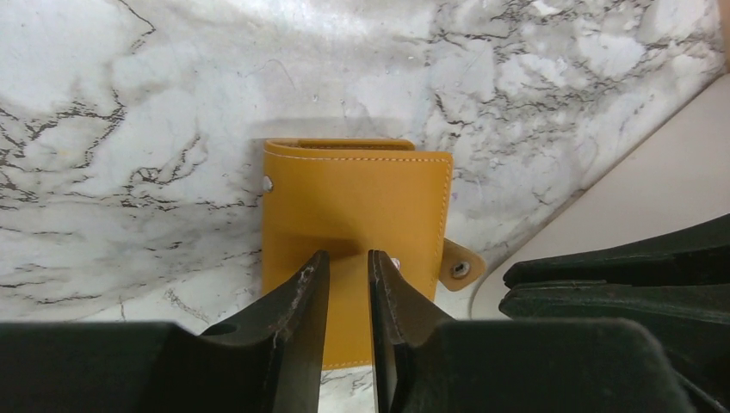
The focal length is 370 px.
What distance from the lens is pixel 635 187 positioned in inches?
10.50

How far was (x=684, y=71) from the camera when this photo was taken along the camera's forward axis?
0.946ft

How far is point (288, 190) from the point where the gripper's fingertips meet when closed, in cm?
3.6

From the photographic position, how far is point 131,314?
14.4 centimetres

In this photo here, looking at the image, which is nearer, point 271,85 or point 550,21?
point 271,85

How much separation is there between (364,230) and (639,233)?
198mm

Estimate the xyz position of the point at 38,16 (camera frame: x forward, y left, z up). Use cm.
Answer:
(10.1, 9.0, 5.3)

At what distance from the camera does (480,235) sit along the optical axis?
237 millimetres

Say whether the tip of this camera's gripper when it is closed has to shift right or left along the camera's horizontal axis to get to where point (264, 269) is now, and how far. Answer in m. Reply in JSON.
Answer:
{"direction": "left", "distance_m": 0.035}

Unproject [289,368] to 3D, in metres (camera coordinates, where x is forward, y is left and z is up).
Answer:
(0.070, 0.015, -0.030)

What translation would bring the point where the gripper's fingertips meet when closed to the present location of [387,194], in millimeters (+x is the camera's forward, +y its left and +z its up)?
(1, -15, 25)

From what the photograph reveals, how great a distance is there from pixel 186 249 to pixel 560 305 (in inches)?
5.81

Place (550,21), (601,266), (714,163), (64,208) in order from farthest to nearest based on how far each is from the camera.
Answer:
(714,163) → (550,21) → (601,266) → (64,208)

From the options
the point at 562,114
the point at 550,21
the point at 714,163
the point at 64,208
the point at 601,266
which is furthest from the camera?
the point at 714,163

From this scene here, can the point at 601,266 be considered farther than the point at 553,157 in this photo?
No

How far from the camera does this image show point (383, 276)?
11.0 cm

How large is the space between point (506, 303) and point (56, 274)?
168 mm

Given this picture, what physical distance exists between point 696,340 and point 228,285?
0.581 feet

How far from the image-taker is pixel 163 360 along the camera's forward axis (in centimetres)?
3.3

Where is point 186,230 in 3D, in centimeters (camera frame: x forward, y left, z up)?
(14.2, 7.0, -0.7)

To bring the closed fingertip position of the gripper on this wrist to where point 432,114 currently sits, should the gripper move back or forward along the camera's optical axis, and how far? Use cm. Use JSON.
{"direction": "forward", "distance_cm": 3.2}

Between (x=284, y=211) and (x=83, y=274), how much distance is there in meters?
0.073

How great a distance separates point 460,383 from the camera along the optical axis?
0.032m

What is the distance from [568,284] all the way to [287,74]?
0.454ft

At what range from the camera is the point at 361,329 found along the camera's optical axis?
16.9cm

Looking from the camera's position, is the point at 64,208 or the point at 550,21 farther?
the point at 550,21

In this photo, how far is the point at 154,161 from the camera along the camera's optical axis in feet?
0.420
